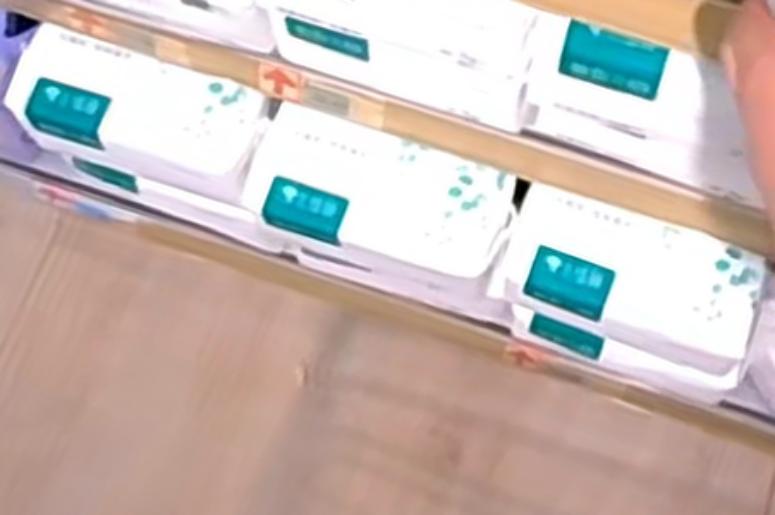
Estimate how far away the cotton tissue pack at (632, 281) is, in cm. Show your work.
Edges: (508, 239), (754, 321)
Actual size ≈ 21.0 cm
Apparent size = √((754 − 508)² + (321 − 239)²) = 259 px
Focal length ≈ 1280 px
Distance from the camera = focal length × actual size ÷ apparent size = 1280 × 21.0 ÷ 259 = 103.8 cm
